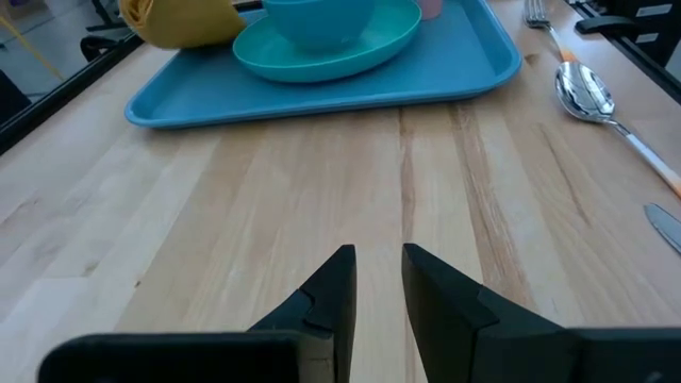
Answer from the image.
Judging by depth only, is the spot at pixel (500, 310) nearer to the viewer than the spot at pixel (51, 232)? yes
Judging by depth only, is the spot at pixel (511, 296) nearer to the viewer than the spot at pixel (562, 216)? yes
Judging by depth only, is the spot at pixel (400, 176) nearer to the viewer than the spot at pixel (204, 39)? yes
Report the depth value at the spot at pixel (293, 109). 358 mm
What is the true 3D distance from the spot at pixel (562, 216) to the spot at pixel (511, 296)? 74 mm
